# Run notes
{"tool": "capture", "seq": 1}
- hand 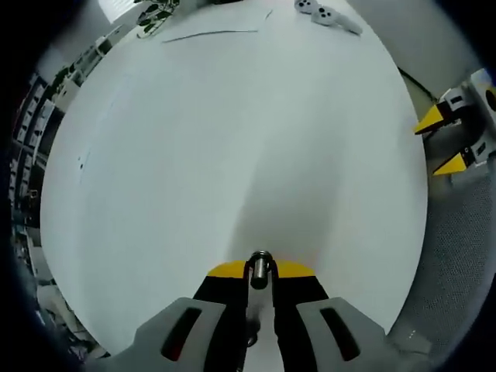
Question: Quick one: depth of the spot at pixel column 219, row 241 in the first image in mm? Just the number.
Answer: 145

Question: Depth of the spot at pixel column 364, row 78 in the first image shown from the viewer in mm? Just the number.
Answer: 176

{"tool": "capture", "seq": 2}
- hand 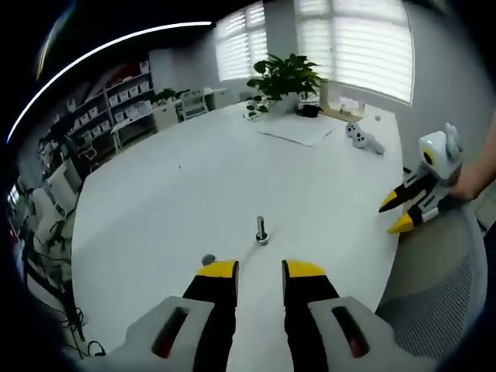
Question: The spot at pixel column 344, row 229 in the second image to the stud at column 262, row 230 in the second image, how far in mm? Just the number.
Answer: 153

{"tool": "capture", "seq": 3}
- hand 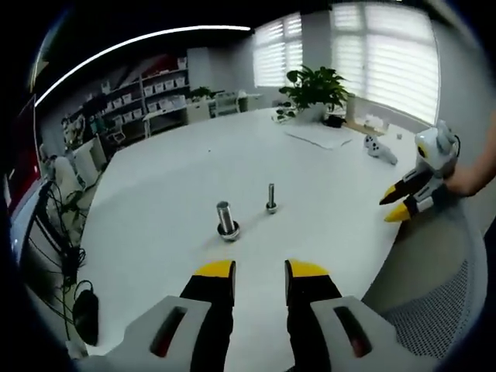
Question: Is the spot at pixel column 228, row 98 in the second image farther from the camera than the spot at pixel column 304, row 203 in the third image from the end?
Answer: Yes.

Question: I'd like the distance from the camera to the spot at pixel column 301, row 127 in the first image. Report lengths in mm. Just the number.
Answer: 162

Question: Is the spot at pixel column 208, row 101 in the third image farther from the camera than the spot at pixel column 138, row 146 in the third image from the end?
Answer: Yes.

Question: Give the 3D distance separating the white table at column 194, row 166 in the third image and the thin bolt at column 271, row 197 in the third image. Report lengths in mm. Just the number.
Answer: 298

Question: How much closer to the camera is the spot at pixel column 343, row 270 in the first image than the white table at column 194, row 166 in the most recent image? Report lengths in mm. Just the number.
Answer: 345

